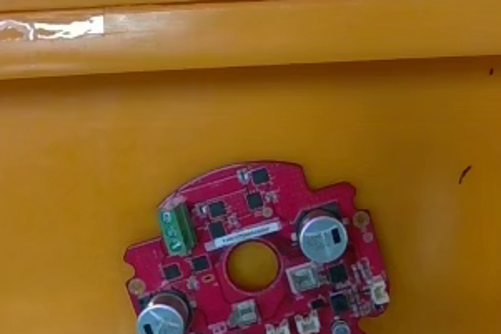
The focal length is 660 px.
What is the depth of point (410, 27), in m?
0.16
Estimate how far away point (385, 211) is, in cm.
24.2
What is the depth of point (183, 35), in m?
0.15
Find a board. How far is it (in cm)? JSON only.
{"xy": [255, 281], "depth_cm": 24.0}
